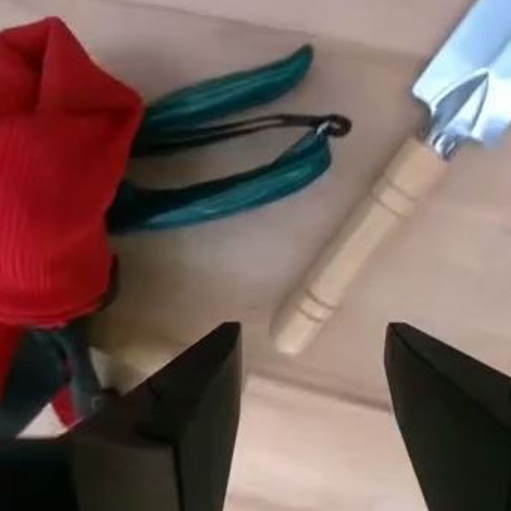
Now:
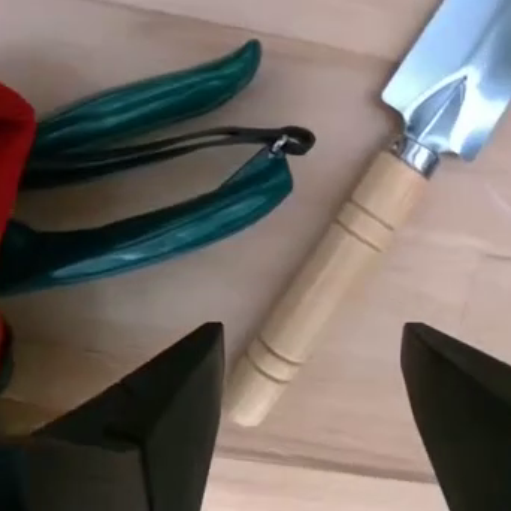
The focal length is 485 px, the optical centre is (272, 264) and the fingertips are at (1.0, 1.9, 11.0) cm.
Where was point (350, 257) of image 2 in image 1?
[379, 223]
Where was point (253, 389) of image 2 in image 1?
[295, 325]
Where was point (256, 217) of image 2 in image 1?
[300, 186]
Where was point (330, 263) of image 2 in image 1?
[362, 227]
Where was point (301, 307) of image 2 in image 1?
[336, 262]
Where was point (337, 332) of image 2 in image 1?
[368, 283]
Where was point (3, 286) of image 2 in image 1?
[117, 228]
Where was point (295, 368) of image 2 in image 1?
[330, 310]
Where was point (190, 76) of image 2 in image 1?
[258, 73]
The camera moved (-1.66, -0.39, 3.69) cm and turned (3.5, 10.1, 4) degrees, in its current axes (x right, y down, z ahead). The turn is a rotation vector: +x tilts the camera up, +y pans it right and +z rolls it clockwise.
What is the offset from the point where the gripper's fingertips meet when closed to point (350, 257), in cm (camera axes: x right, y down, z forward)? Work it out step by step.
Same point in image 1: (379, 223)
Lens distortion: small
Corrected for the turn = (379, 223) rotated by (-3.5, -10.1, -4) degrees = (290, 249)
Parallax in x = 290 − 350 = -60 px
Pixels from centre = 290 − 272 = 18 px
Depth = (focal length × move right − pixels from centre × move ahead) ÷ parallax = (485 × (-1.66) − 18 × 3.69) ÷ (-60) = (-805.1 − 66.42) ÷ (-60) = -871.52 ÷ (-60) = 14.5 cm
Right of the camera = (x − centre x) × depth ÷ focal length = (350 − 272) × 14.5 ÷ 485 = 2.3 cm
Down from the camera = (y − centre y) × depth ÷ focal length = (257 − 264) × 14.5 ÷ 485 = -0.2 cm
Offset = (right, down, depth) − fingertips = (2.3, -0.2, 14.5) − (1.0, 1.9, 11.0) = (1.3, -2.1, 3.5) cm
Between the fingers? no
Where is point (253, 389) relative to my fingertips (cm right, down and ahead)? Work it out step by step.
Same point in image 1: (295, 325)
Lens distortion: small
Corrected for the turn = (295, 325) rotated by (-3.5, -10.1, -4) degrees = (214, 357)
Parallax in x = 214 − 253 = -39 px
Pixels from centre = 214 − 272 = -58 px
Depth = (focal length × move right − pixels from centre × move ahead) ÷ parallax = (485 × (-1.66) − (-58) × 3.69) ÷ (-39) = (-805.1 − (-214.02)) ÷ (-39) = -591.08 ÷ (-39) = 15.2 cm
Right of the camera = (x − centre x) × depth ÷ focal length = (253 − 272) × 15.2 ÷ 485 = -0.6 cm
Down from the camera = (y − centre y) × depth ÷ focal length = (389 − 264) × 15.2 ÷ 485 = 3.9 cm
Offset = (right, down, depth) − fingertips = (-0.6, 3.9, 15.2) − (1.0, 1.9, 11.0) = (-1.6, 2.0, 4.2) cm
Between the fingers? no
